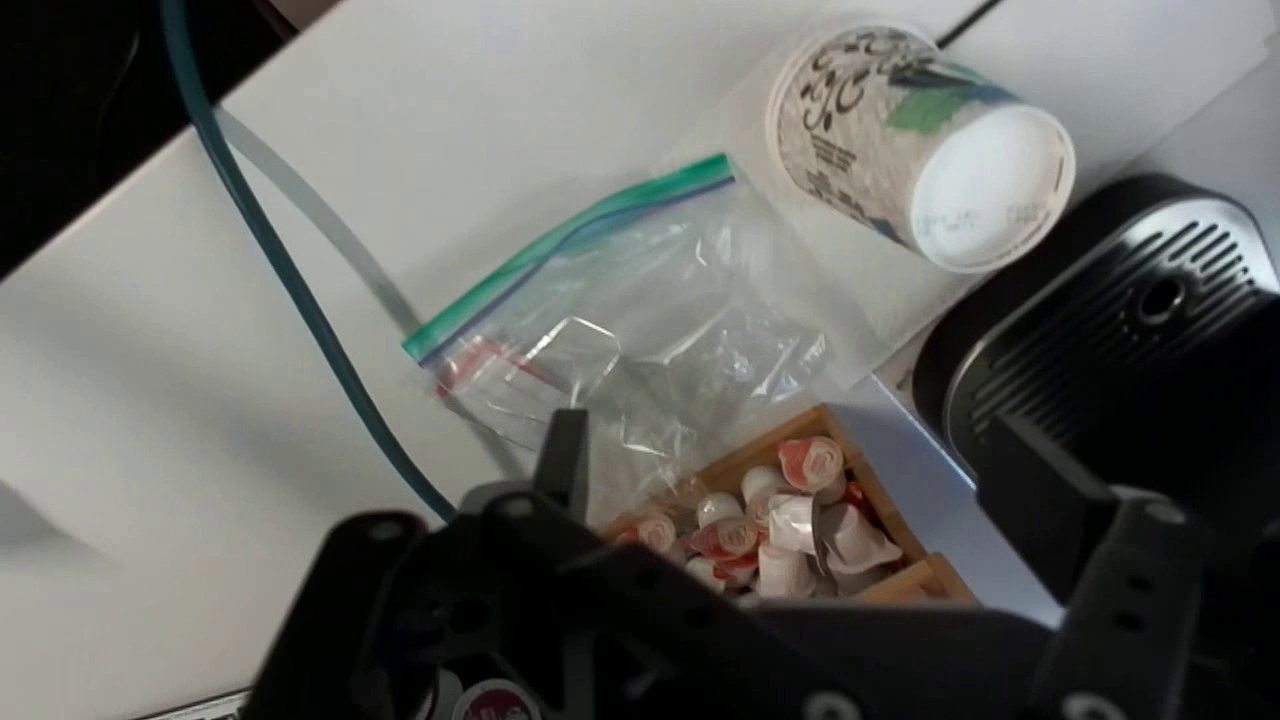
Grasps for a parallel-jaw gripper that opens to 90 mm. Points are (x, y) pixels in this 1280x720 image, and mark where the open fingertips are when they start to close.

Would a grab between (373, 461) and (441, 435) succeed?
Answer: No

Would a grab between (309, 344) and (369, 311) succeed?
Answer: Yes

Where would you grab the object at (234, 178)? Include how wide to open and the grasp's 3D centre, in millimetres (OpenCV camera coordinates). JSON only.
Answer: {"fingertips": [[308, 335], [365, 311]], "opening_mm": 30, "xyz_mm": [-148, -19, 352]}

